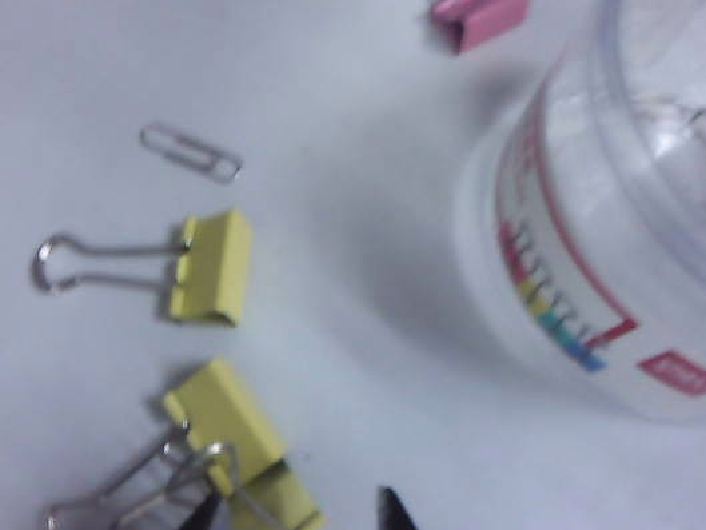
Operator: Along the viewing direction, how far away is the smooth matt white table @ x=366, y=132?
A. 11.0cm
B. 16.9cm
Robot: B.
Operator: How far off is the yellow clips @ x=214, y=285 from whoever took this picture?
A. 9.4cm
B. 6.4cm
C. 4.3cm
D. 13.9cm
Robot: D.
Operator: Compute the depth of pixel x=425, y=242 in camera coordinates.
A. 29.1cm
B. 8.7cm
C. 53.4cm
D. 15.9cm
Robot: D.
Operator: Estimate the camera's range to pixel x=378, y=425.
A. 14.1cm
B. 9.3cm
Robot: A.
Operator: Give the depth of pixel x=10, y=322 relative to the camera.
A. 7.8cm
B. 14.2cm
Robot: B.
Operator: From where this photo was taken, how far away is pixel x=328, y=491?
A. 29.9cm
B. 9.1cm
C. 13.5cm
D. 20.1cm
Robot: C.
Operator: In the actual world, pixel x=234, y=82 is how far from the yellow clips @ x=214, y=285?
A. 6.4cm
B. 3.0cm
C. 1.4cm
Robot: A.
